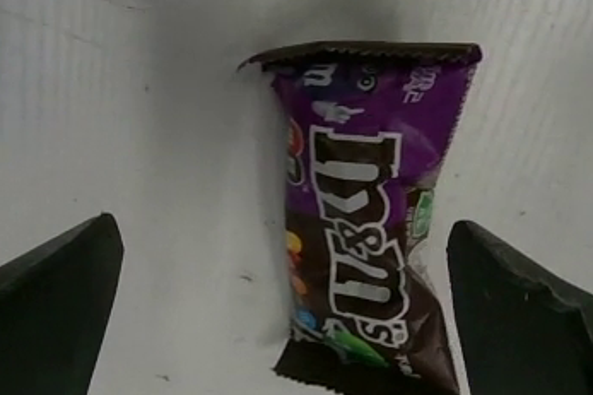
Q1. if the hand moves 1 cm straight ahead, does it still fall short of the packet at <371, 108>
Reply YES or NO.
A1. YES

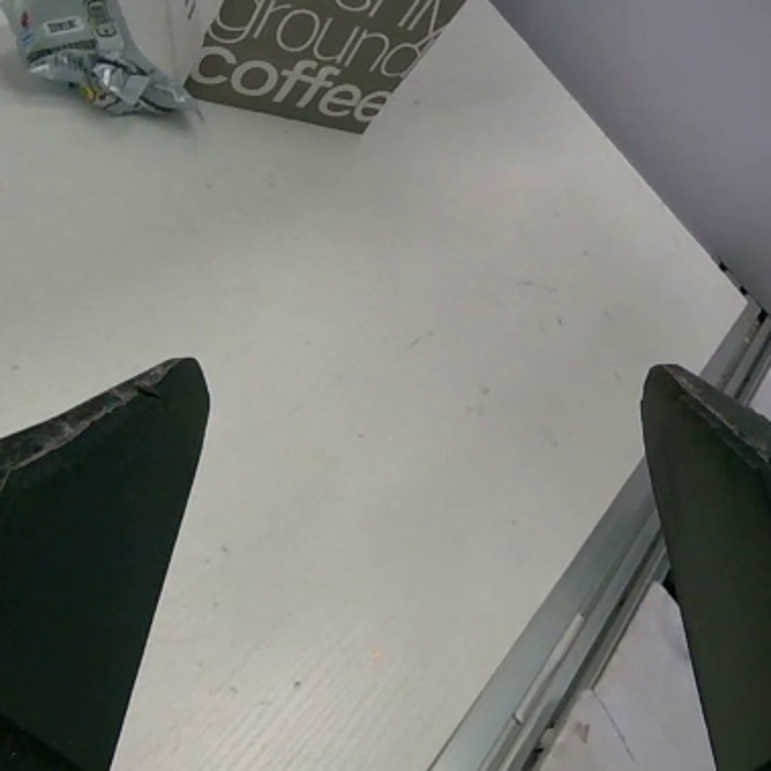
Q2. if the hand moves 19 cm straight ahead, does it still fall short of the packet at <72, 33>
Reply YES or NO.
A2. YES

